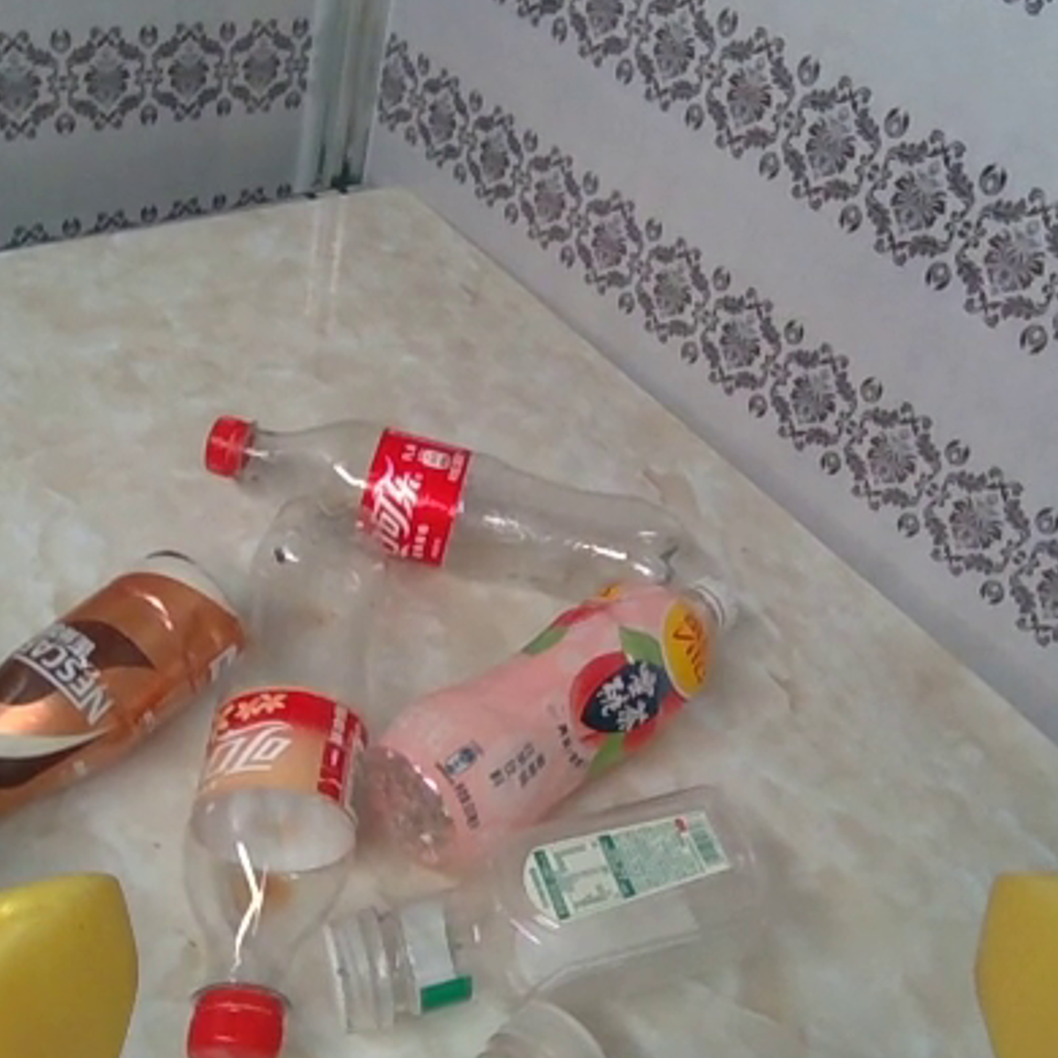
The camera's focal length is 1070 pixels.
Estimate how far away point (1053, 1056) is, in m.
0.082
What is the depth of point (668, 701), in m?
0.480
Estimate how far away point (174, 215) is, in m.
0.819
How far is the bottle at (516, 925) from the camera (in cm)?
39.3
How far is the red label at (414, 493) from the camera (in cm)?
53.5
